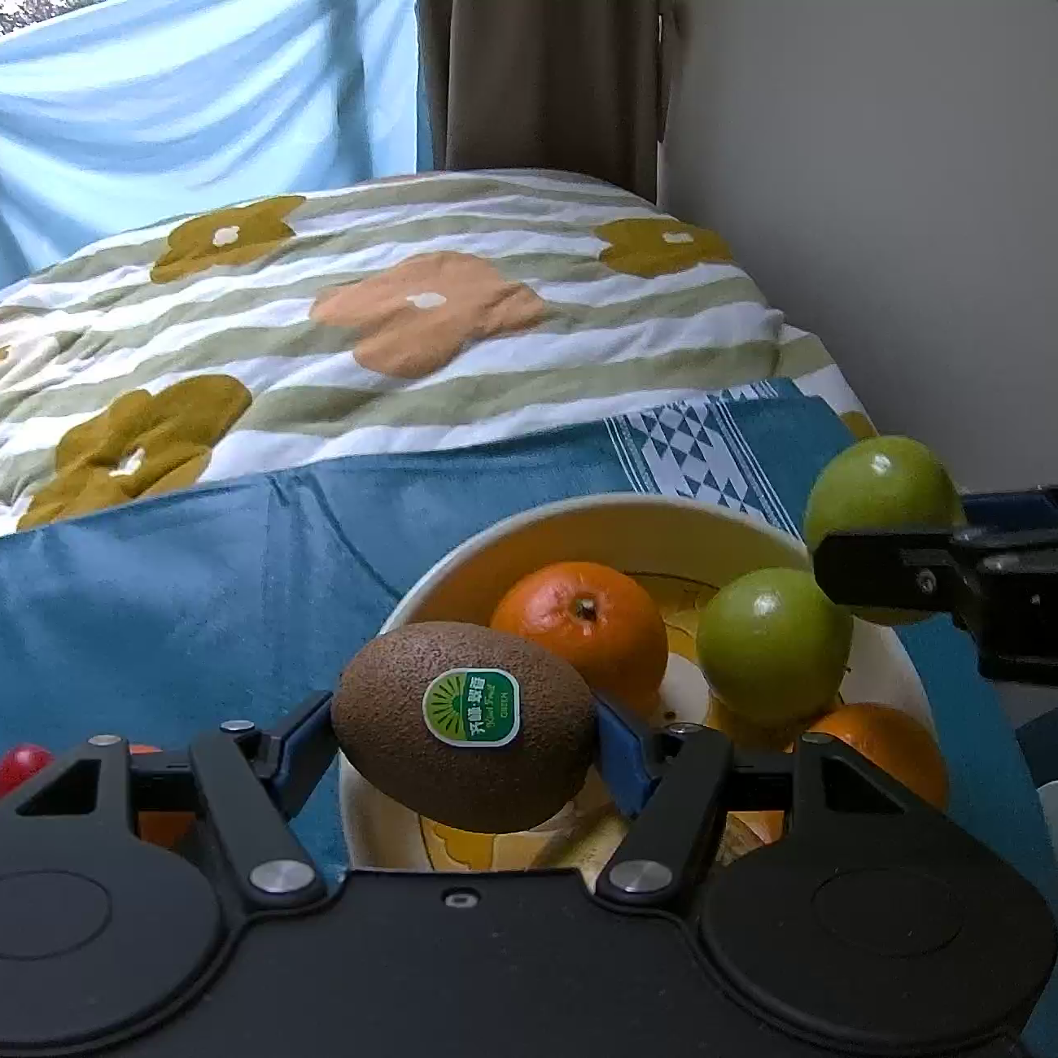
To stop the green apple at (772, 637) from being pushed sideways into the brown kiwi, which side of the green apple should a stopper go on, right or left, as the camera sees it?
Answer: left
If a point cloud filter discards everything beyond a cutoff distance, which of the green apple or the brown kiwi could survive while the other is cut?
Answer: the brown kiwi
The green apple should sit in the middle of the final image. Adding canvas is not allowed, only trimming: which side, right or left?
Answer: left
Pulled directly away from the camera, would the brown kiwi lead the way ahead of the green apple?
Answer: no
